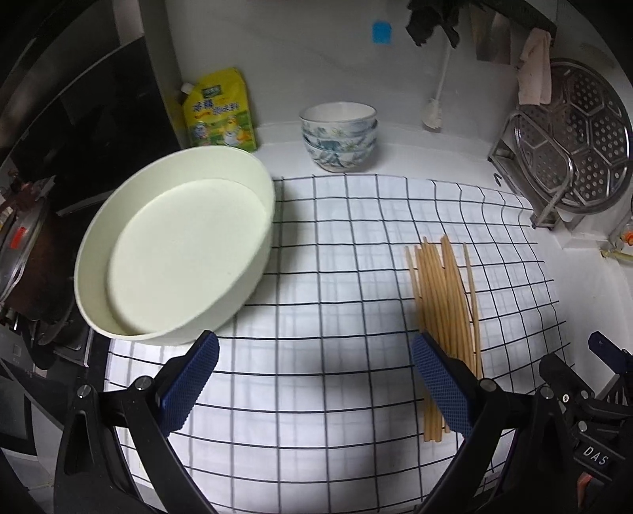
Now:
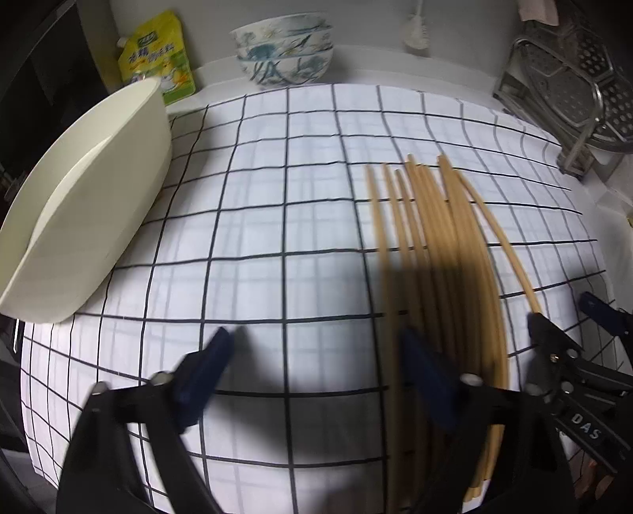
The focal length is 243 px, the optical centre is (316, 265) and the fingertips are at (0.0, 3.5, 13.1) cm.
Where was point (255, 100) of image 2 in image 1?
[322, 182]
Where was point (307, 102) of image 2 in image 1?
[359, 190]
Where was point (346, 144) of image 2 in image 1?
[387, 227]
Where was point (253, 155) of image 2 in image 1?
[331, 233]
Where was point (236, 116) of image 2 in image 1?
[309, 194]
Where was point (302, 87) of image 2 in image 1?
[355, 175]
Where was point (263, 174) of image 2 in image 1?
[340, 249]
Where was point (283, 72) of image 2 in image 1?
[342, 161]
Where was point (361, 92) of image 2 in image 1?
[394, 182]
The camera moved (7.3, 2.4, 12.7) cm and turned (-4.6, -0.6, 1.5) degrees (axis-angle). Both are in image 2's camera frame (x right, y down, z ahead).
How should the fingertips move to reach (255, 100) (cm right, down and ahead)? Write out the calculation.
Match in image 1: (322, 182)
Lens distortion: too large to triangulate
Depth by eye ≈ 20.7 cm
Right of the camera ≈ -6.4 cm
Down from the camera ≈ -17.4 cm
From the fingertips = (right, down, depth) - fingertips = (-6.4, -17.4, 20.7) - (0.0, 3.5, 13.1) = (-6.4, -20.9, 7.6) cm
Between the fingers? no
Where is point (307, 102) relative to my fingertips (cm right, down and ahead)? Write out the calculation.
Match in image 1: (359, 190)
Lens distortion: too large to triangulate
Depth by eye ≈ 20.4 cm
Right of the camera ≈ -0.9 cm
Down from the camera ≈ -16.3 cm
From the fingertips = (right, down, depth) - fingertips = (-0.9, -16.3, 20.4) - (0.0, 3.5, 13.1) = (-0.9, -19.8, 7.3) cm
Between the fingers? no
